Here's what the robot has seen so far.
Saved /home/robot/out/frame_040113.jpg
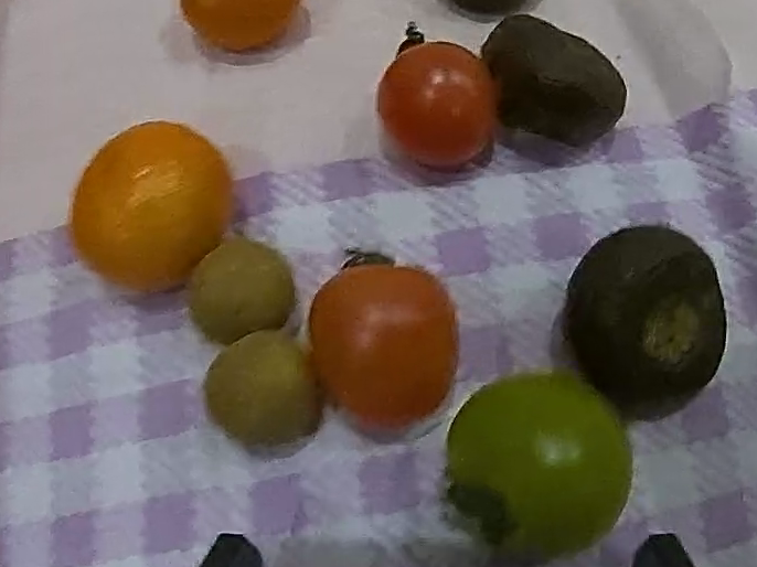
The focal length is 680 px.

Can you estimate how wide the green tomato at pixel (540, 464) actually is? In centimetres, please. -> 3.6
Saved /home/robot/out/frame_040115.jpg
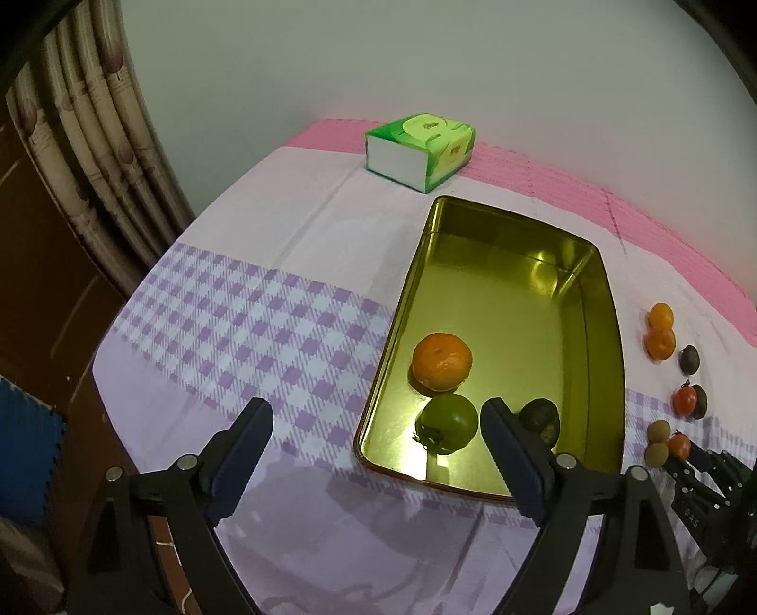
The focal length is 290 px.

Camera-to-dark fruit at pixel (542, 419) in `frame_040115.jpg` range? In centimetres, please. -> 16.1
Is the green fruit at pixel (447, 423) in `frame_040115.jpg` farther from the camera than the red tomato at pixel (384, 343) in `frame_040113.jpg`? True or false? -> True.
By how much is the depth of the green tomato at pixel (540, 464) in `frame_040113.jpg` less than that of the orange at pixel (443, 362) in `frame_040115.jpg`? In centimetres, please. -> 6.2
